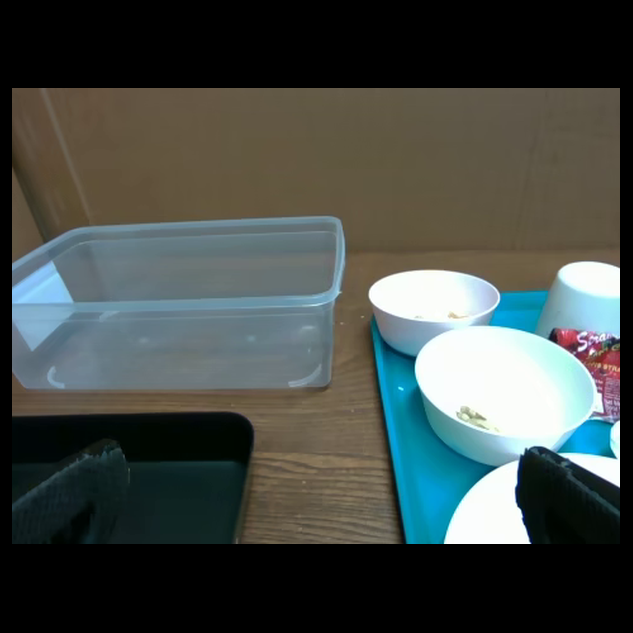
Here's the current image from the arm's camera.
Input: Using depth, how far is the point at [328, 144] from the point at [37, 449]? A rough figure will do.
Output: 17 inches
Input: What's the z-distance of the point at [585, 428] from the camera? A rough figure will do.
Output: 12 inches
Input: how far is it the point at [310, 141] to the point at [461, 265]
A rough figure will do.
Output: 10 inches
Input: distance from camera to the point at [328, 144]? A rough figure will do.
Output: 20 inches
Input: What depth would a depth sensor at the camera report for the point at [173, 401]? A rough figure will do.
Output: 14 inches
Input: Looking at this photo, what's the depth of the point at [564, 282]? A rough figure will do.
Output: 13 inches
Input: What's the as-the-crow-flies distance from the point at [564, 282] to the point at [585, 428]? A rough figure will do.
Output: 5 inches
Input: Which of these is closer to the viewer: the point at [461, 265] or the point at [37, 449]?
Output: the point at [37, 449]
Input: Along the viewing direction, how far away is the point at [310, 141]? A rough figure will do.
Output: 21 inches
